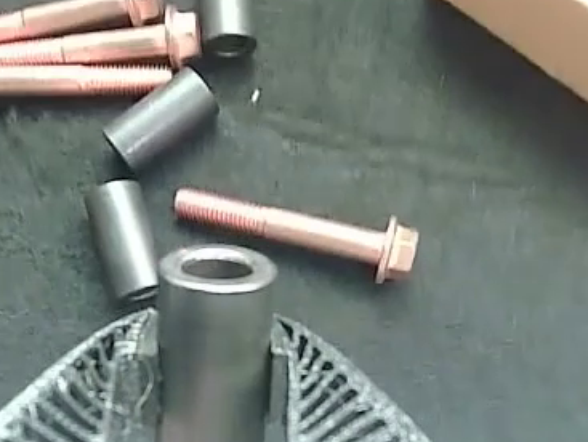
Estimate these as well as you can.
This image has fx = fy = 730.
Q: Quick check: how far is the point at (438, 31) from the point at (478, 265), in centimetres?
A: 8.2 centimetres
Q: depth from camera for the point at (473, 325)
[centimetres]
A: 22.7 centimetres
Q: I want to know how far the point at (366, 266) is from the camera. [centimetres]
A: 23.2 centimetres
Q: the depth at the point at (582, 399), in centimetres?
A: 22.2 centimetres
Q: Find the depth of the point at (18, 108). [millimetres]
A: 243 millimetres
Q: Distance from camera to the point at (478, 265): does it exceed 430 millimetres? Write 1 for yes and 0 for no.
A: 0
